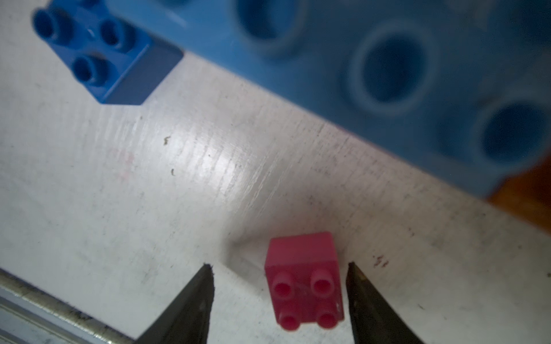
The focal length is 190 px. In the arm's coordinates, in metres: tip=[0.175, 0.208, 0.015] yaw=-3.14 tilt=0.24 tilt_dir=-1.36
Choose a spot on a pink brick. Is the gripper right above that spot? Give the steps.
Pink brick: at (304, 279)
Where the gripper would land: (281, 277)
Offset right in the image ~ 0.010 m
Offset up in the image ~ 0.009 m
Image right, in the arm's axes = (cos(yaw), sin(yaw)) = (cos(-3.14), sin(-3.14)) = (-1.000, -0.002)
Image up, in the arm's axes = (-sin(yaw), cos(yaw)) = (0.002, -1.000)
Move = offset right * image right + offset up * image up = 0.010 * (-1.000, -0.002) + 0.009 * (0.002, -1.000) = (-0.010, -0.009) m
Target = tip + move = (0.175, 0.208) + (-0.010, -0.009) = (0.165, 0.199) m
Distance to move = sqrt((-0.010)**2 + (-0.009)**2) = 0.013 m
Lined up (within 0.02 m)? 0.013 < 0.02, so yes
